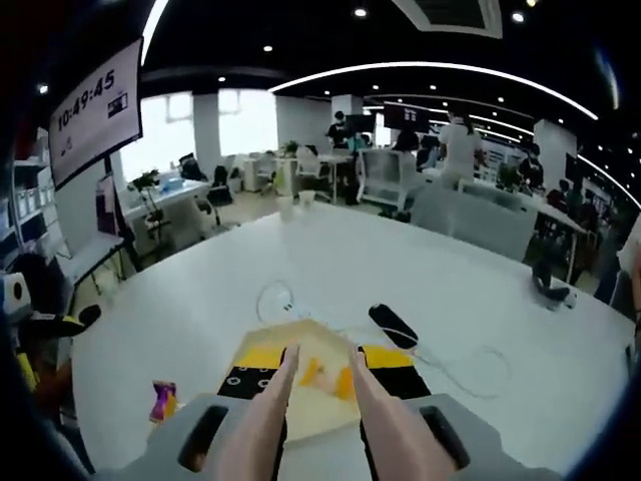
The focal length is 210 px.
Is the spot at (154, 347) less than 12 cm from the camera?
No.
From the camera, how far is the spot at (314, 371)?
Around 27.3 cm.
Taking the spot at (218, 334) as the reference, how far behind it is the spot at (359, 225) in depth?
Around 44.6 cm.
